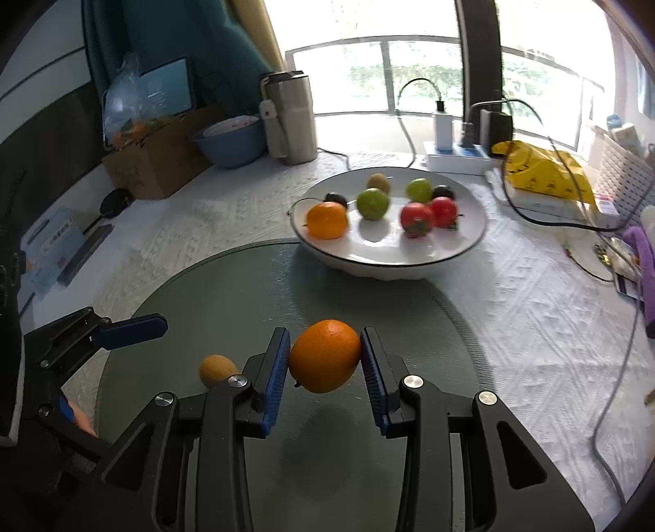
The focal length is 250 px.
Q: Depth reading at pixel (x=488, y=131) in centimetres? Digits only.
A: 25.8
Q: From the camera's point of view, is pixel (x=378, y=453) more than 20 centimeters away?
A: No
Q: what is the distance from camera to pixel (x=452, y=352) minus the distance to pixel (x=328, y=439)
Give it in centimetres. Digits only.
A: 2.2
Q: Tell me the distance between the camera and pixel (x=327, y=257). Give it in centimetres. Digits only.
A: 17.6
Q: Pixel (x=249, y=185) is how far from the camera in centimetres? Digits only.
A: 37.3
Q: Is the separation between pixel (x=237, y=473) and the camera under 2 centimeters?
A: No
Q: Distance, pixel (x=249, y=185) to pixel (x=237, y=473) in centimetres? Digits only.
A: 38.8
Q: Distance of pixel (x=328, y=439) relative to pixel (x=488, y=131) in centimetres? Digits only.
A: 39.1
